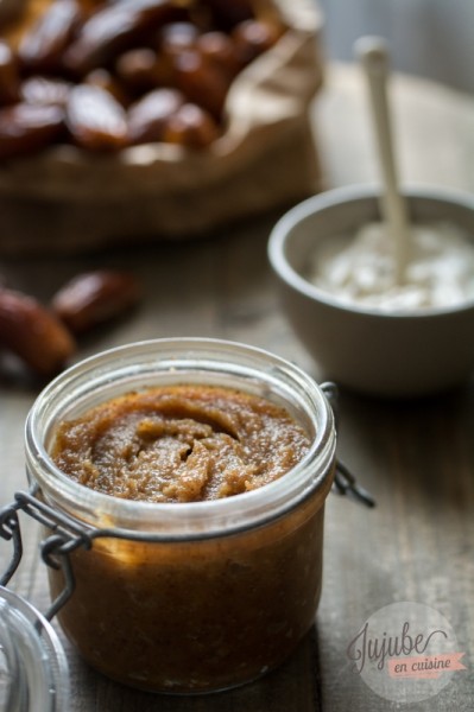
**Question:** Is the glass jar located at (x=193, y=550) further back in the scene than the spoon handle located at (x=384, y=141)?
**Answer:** no

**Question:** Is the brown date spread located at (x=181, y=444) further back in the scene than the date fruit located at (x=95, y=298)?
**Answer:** no

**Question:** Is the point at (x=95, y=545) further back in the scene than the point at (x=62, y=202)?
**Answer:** no

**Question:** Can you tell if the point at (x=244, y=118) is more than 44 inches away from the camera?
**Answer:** no

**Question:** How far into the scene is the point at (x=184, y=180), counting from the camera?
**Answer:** approximately 29.1 inches

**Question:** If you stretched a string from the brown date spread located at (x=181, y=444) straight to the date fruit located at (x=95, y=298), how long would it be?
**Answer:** approximately 7.9 inches

